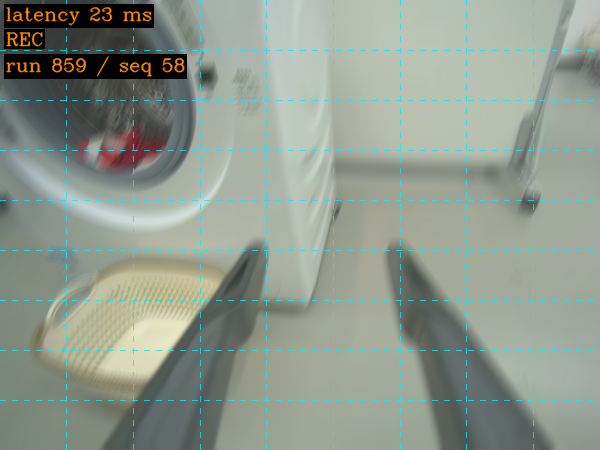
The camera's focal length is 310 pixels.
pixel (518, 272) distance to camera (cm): 69
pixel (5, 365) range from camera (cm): 61
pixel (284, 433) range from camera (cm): 46
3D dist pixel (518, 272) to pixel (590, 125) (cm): 126
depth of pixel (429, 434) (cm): 42
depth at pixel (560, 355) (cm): 51
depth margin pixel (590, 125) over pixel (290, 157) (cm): 94
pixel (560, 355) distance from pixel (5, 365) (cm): 108
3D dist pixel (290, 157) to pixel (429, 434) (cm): 46
